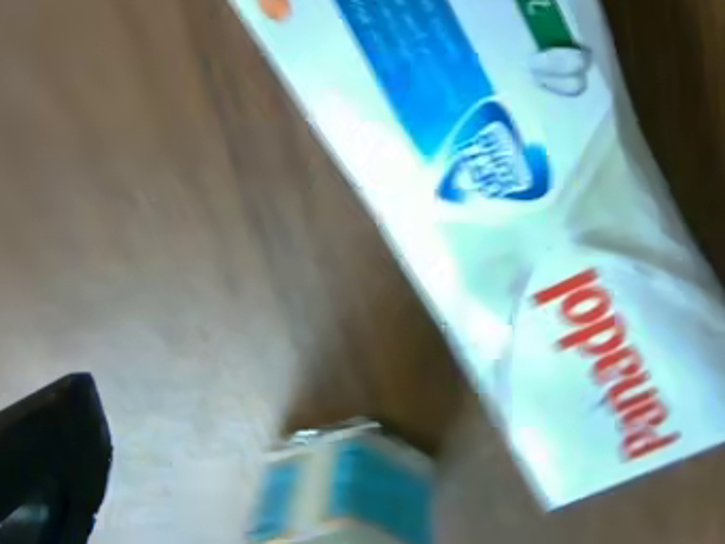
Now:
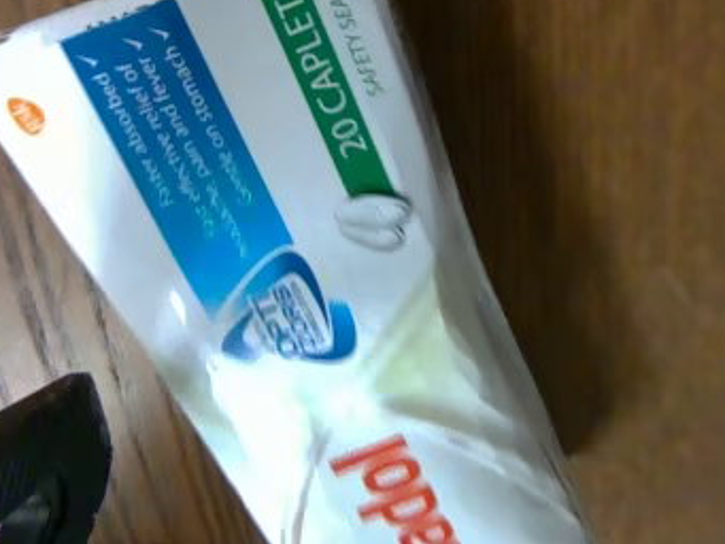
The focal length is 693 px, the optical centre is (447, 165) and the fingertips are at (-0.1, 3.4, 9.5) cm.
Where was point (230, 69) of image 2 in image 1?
out of view
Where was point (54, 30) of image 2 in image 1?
out of view
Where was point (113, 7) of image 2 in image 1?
out of view
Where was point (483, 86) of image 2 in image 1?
out of view
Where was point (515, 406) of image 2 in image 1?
[690, 241]
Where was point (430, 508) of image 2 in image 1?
[621, 337]
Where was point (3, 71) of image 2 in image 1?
out of view
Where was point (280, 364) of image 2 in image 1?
[487, 204]
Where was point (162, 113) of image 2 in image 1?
out of view
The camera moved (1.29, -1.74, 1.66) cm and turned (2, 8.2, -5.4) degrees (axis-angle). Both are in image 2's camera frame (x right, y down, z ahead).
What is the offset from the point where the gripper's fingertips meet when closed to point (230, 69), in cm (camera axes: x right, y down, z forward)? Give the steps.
In image 1: out of view, so can't triangulate
Depth by eye ≈ 8.2 cm
Right of the camera = (x - centre x) · depth / focal length = (230 - 447) · 8.2 / 693 = -2.6 cm
Down from the camera = (y - centre y) · depth / focal length = (69 - 165) · 8.2 / 693 = -1.1 cm
From the fingertips = (right, down, depth) - fingertips = (-2.6, -1.1, 8.2) - (-0.1, 3.4, 9.5) = (-2.5, -4.5, -1.3) cm
Is that point where the fingertips would close? no
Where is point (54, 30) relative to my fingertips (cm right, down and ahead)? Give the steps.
In image 1: out of view, so can't triangulate
Depth by eye ≈ 7.8 cm
Right of the camera = (x - centre x) · depth / focal length = (54 - 447) · 7.8 / 693 = -4.4 cm
Down from the camera = (y - centre y) · depth / focal length = (30 - 165) · 7.8 / 693 = -1.5 cm
From the fingertips = (right, down, depth) - fingertips = (-4.4, -1.5, 7.8) - (-0.1, 3.4, 9.5) = (-4.3, -4.9, -1.7) cm
Is that point where the fingertips would close? no
